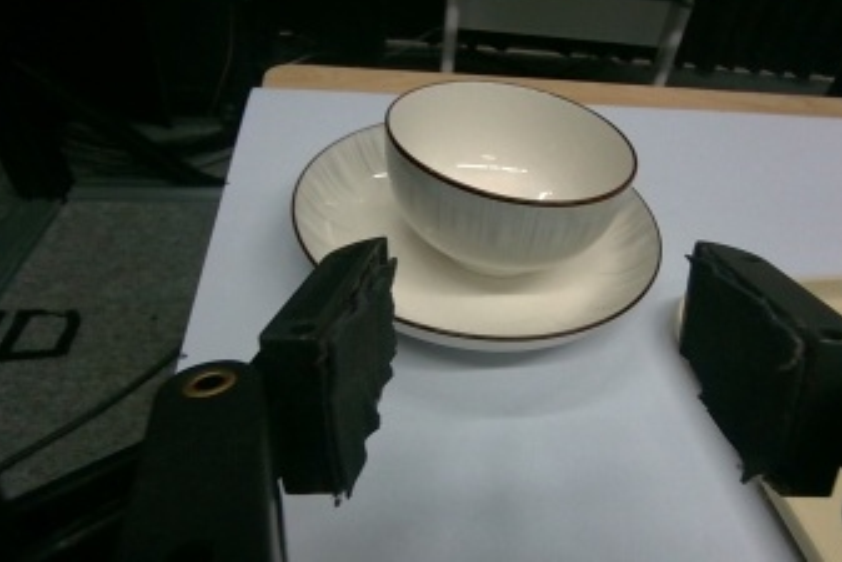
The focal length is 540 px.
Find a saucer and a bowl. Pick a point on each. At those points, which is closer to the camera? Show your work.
Saucer: pixel (460, 308), depth ~ 24.7 cm
Bowl: pixel (510, 163), depth ~ 30.4 cm
Compare the depths: 24.7 < 30.4
Closer: saucer
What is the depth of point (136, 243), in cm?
111.8
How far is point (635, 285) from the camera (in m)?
0.248
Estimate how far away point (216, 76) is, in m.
1.404
